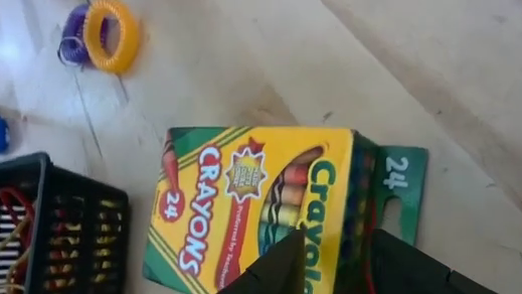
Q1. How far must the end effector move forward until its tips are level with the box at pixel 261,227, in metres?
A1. 0.013 m

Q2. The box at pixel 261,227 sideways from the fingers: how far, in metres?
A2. 0.028 m left

